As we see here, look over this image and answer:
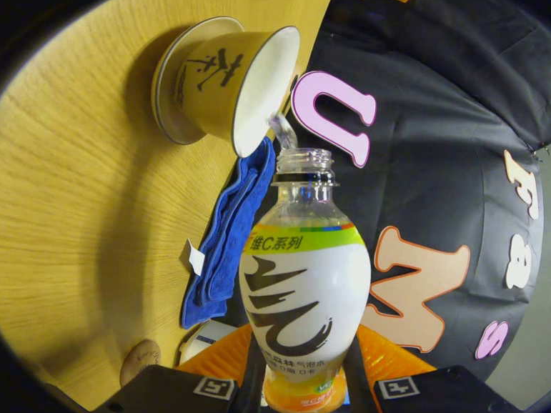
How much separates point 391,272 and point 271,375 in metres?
0.54

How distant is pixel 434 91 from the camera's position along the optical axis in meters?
0.61

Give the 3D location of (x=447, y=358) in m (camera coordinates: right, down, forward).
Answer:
(0.591, 0.616, 0.467)

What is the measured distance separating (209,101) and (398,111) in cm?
76.8

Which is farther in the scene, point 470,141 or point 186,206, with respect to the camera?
point 470,141

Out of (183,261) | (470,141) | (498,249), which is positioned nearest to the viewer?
(183,261)

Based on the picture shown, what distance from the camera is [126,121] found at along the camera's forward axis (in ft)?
0.32

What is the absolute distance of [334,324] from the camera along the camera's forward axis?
0.262 feet

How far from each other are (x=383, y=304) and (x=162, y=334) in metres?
0.53

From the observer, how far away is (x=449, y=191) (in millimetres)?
569

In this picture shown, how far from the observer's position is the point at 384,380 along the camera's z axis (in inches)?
2.20

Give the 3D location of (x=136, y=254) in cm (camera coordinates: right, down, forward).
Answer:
(-11.1, 4.0, 15.4)

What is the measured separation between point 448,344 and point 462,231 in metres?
0.46

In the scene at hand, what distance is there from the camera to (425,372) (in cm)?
5.3

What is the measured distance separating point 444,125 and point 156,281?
0.94 metres

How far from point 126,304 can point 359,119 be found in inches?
28.64

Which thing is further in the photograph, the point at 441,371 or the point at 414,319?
the point at 414,319

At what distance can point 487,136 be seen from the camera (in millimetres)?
618

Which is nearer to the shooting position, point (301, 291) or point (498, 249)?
point (301, 291)

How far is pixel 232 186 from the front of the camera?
313 millimetres

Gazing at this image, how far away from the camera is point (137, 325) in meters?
0.16

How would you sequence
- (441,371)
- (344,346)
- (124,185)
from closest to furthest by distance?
1. (441,371)
2. (344,346)
3. (124,185)

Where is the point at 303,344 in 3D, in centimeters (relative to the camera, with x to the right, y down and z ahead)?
(1.0, 6.6, 8.1)
